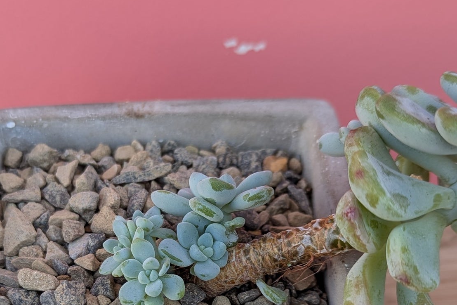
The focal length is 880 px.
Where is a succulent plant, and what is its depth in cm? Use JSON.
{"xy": [141, 265], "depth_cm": 23.0}
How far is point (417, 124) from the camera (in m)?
0.192
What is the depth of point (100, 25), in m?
0.329
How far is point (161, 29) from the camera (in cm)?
33.1
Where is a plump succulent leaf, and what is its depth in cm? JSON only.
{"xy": [367, 293], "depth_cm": 21.3}
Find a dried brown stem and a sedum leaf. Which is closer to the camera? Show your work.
Dried brown stem: pixel (278, 254), depth ~ 23.7 cm
Sedum leaf: pixel (388, 181), depth ~ 19.2 cm
Comparison: 19.2 < 23.7
Closer to the camera: sedum leaf
